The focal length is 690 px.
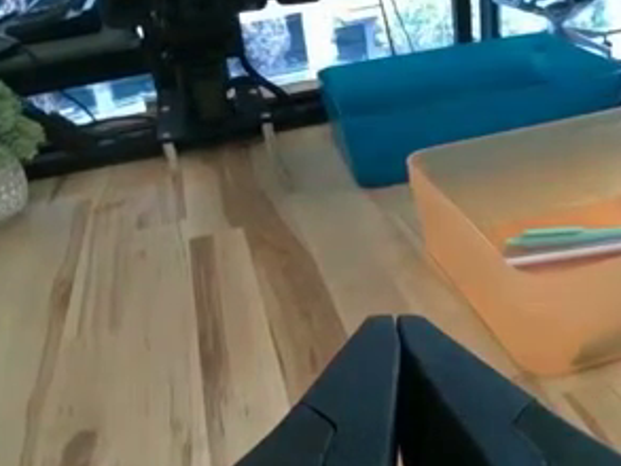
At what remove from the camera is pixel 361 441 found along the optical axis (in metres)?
0.066

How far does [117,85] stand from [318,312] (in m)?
0.740

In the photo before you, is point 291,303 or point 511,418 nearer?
point 511,418

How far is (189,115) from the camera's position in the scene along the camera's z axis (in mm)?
759

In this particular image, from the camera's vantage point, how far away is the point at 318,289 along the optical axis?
1.531 ft

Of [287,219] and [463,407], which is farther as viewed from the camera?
[287,219]

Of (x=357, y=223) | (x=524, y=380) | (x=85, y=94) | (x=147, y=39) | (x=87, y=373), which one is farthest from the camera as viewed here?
(x=85, y=94)

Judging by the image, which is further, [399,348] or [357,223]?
[357,223]

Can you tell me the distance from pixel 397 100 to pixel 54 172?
379 millimetres

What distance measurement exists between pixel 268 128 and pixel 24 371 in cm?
40.7

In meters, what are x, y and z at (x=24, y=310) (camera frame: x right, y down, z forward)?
(-0.203, 0.055, 0.496)

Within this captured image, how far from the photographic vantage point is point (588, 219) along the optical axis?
494mm

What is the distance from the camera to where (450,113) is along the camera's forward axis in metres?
0.575

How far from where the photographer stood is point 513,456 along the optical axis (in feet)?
0.206

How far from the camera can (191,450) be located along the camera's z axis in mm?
346

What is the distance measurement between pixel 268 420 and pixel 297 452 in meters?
0.303

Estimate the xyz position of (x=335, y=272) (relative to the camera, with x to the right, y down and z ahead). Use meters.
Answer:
(0.019, 0.027, 0.484)

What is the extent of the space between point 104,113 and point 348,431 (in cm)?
92.3

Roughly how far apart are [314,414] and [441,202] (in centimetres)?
36.1

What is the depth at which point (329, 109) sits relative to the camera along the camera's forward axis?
2.208 feet

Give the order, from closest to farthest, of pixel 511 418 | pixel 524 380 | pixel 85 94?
pixel 511 418 → pixel 524 380 → pixel 85 94

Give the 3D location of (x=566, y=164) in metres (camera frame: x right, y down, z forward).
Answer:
(0.192, -0.051, 0.504)

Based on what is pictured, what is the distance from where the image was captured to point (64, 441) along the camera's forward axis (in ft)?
1.198
